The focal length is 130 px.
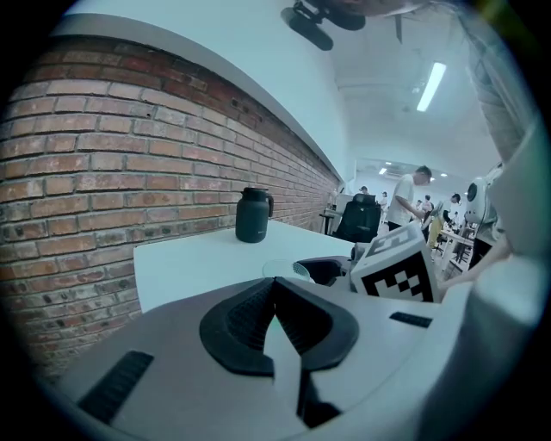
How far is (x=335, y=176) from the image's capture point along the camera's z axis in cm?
238.2

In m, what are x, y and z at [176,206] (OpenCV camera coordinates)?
(-0.360, -0.039, 0.417)

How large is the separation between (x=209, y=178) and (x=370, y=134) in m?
3.492

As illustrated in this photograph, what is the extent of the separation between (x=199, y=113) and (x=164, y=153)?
0.213 m

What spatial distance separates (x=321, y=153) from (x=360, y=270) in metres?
1.424

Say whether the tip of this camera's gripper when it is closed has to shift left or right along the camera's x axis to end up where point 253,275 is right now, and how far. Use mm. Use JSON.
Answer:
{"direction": "left", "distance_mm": 61}

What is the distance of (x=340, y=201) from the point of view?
2084 millimetres

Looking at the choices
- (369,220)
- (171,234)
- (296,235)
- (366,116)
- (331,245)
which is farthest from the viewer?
(366,116)

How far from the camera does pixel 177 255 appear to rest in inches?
13.44

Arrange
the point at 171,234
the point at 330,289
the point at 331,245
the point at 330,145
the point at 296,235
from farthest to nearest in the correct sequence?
1. the point at 330,145
2. the point at 296,235
3. the point at 331,245
4. the point at 171,234
5. the point at 330,289

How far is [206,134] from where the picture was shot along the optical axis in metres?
0.439

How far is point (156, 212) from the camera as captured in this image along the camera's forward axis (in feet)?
1.178

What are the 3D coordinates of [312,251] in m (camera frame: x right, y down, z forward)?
(0.157, 0.141, 0.498)

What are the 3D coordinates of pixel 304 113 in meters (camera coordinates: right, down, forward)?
(0.211, -0.712, 0.740)

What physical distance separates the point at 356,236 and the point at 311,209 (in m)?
0.706

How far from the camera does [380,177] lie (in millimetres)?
3168

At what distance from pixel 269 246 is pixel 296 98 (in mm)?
877

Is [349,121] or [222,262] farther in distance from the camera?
[349,121]

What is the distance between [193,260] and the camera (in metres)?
0.337

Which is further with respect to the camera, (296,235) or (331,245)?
(296,235)

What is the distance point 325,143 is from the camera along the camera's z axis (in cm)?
118.6

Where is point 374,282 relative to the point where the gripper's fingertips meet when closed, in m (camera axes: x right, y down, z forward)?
(0.074, 0.000, -0.027)

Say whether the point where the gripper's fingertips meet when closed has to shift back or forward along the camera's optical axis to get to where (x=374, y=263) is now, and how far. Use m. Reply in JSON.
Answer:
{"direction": "back", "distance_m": 0.026}

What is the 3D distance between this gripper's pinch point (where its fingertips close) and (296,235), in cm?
57.3

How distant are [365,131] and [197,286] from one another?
3.727 m

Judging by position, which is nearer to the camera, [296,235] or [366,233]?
[296,235]

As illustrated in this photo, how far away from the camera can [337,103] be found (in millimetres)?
1423
